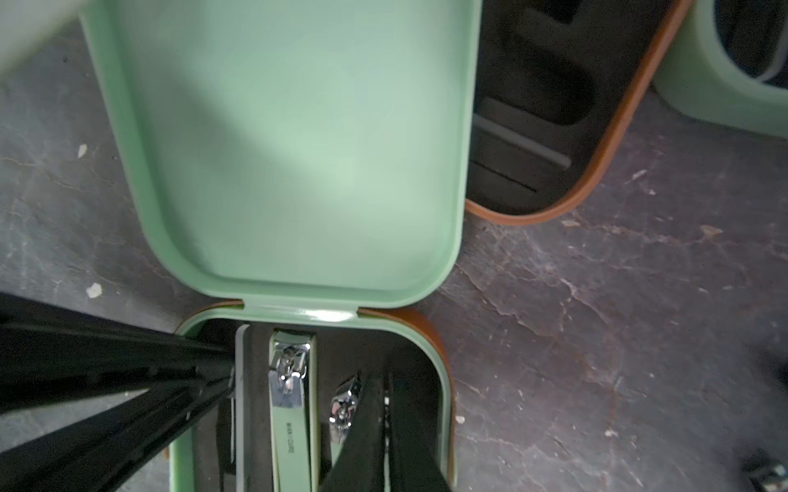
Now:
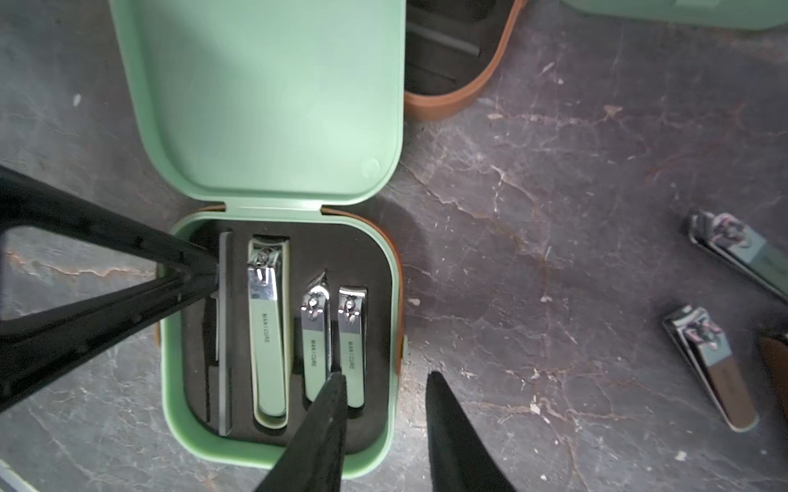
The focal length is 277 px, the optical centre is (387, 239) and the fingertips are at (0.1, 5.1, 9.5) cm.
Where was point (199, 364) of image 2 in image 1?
[213, 471]
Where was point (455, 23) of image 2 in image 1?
[540, 124]
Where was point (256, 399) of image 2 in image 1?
out of view
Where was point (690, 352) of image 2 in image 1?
out of view
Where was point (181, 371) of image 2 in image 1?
[192, 478]
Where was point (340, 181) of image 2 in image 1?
[382, 280]
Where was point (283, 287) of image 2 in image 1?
[310, 389]
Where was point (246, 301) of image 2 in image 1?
[267, 405]
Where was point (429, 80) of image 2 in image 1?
[502, 186]
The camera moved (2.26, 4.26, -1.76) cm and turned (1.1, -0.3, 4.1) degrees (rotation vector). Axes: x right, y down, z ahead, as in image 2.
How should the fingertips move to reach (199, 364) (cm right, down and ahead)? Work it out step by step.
Match in image 1: (213, 471)
Lens distortion: small
With the camera's turn undone = (213, 471) rotated by (-1.1, 0.3, -4.1) degrees = (230, 491)
Disparity in y = 491 - 364 = 127 px
Pixels from centre = 491 - 239 = 252 px
Depth = (focal length * move down - pixels from centre * move ahead) / disparity = (277 * 4.26 - 252 * (-1.76)) / 127 = (1180.02 - (-443.52)) / 127 = 1623.54 / 127 = 12.8 cm
Right of the camera ≈ -8.7 cm
Down from the camera ≈ 5.4 cm
From the fingertips = (right, down, depth) - fingertips = (-8.7, 5.4, 12.8) - (0.1, 5.1, 9.5) = (-8.8, 0.3, 3.3) cm
If I closed now, would that point be between the fingertips? no
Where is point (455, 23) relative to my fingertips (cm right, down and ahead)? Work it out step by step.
Match in image 1: (540, 124)
Lens distortion: small, but non-square pixels can throw off triangulation
Estimated depth ≈ 11.0 cm
Right of the camera ≈ 2.7 cm
Down from the camera ≈ -8.0 cm
From the fingertips = (right, down, depth) - fingertips = (2.7, -8.0, 11.0) - (0.1, 5.1, 9.5) = (2.6, -13.1, 1.5) cm
If I closed now, would that point be between the fingertips? no
